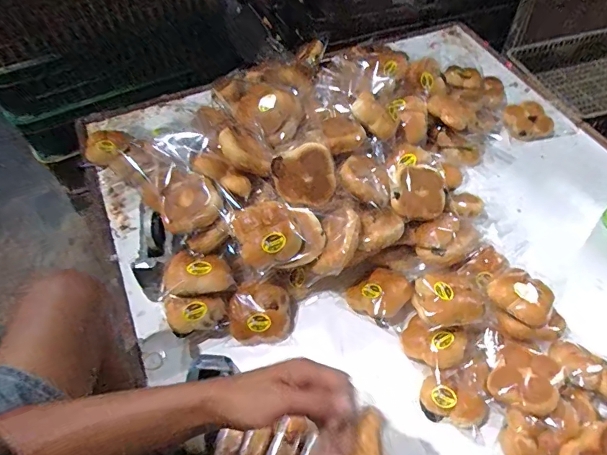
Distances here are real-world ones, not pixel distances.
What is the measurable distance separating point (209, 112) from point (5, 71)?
0.457 metres

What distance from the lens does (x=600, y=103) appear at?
4.782 ft

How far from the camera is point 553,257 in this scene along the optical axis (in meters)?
0.821

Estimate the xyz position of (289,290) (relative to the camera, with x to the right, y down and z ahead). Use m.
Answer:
(-0.024, 0.117, 0.789)

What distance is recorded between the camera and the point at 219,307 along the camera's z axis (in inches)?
30.08

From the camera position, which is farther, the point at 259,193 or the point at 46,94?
the point at 46,94

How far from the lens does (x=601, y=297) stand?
0.772 meters

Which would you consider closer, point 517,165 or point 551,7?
point 517,165

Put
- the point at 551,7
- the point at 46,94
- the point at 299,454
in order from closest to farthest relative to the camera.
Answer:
the point at 299,454 < the point at 46,94 < the point at 551,7

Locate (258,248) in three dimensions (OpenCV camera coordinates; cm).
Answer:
(-7.3, 3.5, 71.1)

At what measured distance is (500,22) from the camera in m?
1.388

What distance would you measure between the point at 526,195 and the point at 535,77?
0.808 metres

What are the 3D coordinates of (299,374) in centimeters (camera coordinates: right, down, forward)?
(-0.3, 13.3, 38.6)

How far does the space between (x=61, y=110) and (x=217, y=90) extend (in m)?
0.452

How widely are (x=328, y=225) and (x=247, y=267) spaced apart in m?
0.162

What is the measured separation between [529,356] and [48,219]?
119.7 cm

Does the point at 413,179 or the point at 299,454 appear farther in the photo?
the point at 413,179

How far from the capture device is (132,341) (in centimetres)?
80.1

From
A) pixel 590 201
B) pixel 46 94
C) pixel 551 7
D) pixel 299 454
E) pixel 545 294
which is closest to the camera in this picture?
pixel 299 454

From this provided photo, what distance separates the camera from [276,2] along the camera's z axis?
1609mm

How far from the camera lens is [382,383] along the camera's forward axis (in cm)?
72.1

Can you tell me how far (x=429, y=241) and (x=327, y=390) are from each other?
1.485 feet

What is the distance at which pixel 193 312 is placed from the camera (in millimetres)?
746
